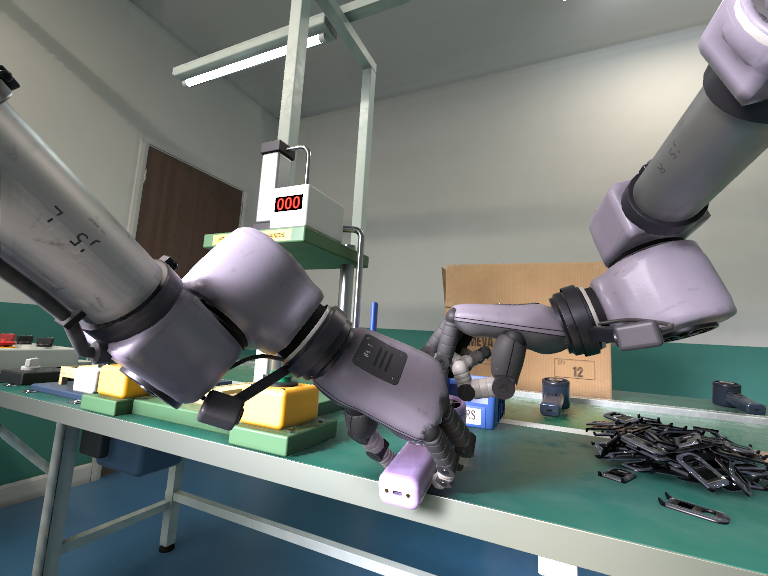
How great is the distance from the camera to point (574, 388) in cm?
103.5

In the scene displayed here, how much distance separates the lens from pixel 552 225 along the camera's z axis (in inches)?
93.06

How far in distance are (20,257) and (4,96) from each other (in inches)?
2.59

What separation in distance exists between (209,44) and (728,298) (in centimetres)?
318.1

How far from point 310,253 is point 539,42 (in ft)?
8.363

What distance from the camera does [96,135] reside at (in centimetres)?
207.7

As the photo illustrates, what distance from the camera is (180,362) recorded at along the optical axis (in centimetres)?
22.4

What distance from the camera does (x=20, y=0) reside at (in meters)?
1.782

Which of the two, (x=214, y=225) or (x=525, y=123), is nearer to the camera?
(x=525, y=123)

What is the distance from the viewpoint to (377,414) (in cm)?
27.9

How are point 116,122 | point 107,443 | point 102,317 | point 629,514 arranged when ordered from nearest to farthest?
point 102,317, point 629,514, point 107,443, point 116,122

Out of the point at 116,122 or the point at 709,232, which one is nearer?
the point at 709,232

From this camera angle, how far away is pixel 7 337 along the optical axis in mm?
999

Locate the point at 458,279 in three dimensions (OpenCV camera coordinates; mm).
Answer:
(240, -27, 1194)

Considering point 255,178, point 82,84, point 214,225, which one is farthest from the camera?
point 255,178

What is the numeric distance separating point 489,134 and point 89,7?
8.137ft

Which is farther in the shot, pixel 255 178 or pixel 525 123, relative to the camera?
pixel 255 178

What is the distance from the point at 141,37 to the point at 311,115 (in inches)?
52.33

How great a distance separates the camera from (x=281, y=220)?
595 millimetres

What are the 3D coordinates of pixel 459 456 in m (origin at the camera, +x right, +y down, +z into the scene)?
(0.062, 0.139, 0.307)

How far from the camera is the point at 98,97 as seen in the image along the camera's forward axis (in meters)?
2.087

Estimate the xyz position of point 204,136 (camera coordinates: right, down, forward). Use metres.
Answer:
(-1.314, -1.109, 2.718)

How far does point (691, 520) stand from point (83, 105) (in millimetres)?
2812
